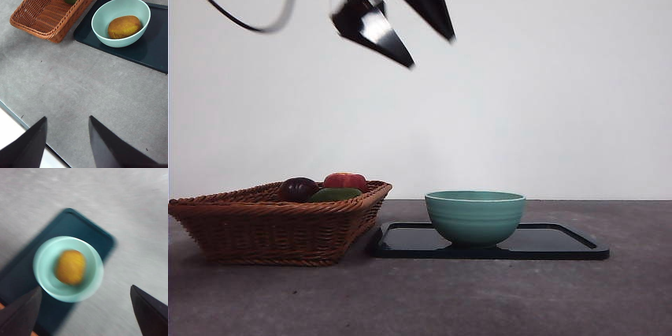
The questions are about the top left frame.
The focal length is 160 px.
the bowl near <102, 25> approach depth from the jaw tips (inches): 12.2
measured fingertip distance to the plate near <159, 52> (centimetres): 30.2
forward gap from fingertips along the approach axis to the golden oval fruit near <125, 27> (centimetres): 25.4
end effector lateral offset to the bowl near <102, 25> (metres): 0.088 to the right
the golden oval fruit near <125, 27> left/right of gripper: right
